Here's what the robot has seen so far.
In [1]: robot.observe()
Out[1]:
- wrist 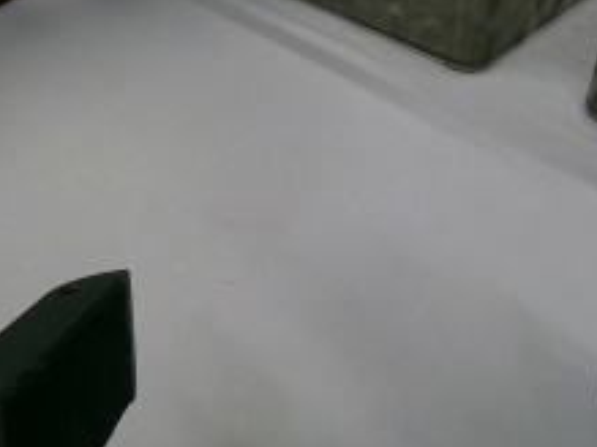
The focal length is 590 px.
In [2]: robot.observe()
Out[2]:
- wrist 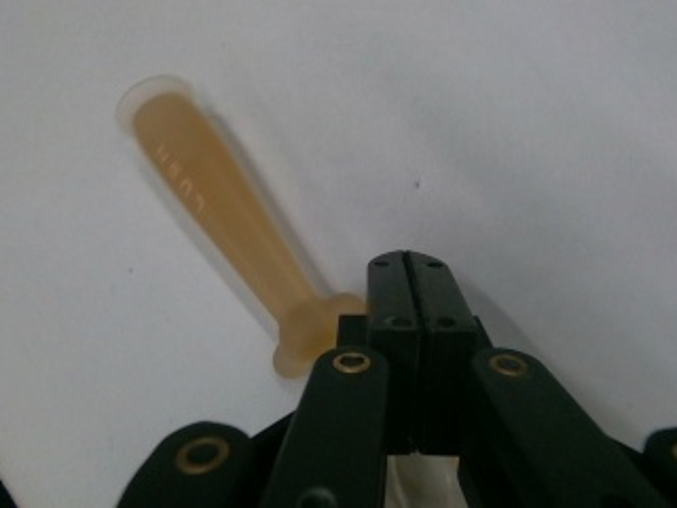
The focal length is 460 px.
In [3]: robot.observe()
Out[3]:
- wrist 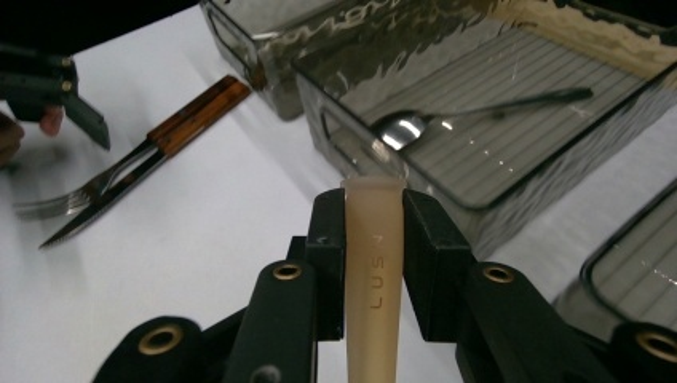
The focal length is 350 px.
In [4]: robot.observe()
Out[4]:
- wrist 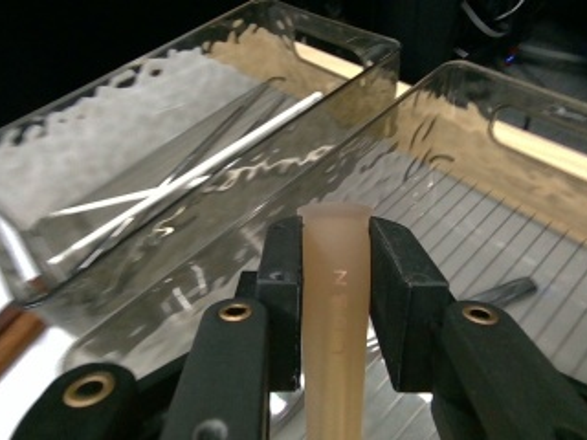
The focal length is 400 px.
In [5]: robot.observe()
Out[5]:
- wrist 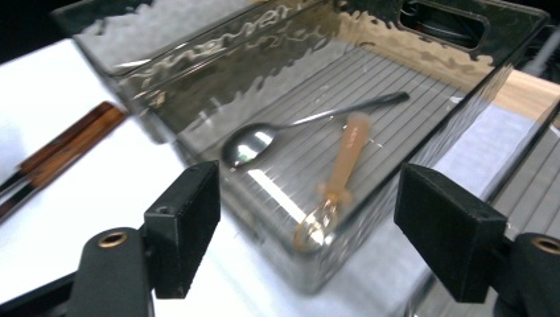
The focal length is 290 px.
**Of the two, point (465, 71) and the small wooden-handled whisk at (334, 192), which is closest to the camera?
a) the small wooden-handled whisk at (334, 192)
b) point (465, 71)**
a)

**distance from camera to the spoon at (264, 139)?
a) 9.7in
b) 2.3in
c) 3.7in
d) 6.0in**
a)

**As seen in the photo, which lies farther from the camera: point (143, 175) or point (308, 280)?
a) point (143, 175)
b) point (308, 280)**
a)

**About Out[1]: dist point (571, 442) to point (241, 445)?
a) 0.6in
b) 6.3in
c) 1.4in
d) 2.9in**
d)

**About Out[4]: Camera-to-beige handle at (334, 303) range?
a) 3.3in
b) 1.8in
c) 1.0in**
a)

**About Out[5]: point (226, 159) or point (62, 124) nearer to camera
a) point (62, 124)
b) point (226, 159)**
b)

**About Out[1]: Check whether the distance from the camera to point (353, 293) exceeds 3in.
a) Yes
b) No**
a)

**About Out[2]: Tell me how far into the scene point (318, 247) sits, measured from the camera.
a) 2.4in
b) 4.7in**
b)

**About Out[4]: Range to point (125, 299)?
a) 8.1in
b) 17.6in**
a)

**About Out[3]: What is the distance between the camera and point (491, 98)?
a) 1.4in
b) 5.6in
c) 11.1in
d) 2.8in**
c)

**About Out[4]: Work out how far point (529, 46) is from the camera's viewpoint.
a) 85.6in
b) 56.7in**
b)

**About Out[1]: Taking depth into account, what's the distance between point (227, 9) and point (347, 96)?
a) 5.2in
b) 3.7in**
b)

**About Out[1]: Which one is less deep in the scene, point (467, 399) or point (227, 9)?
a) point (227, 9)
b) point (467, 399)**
b)

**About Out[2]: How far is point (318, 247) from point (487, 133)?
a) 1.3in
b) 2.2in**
b)

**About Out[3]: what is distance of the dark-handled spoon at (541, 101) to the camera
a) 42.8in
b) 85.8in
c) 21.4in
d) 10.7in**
d)

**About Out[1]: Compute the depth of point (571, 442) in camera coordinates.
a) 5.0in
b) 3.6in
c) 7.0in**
a)

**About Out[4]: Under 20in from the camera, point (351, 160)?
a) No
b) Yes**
b)

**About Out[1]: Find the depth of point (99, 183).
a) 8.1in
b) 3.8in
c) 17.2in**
a)

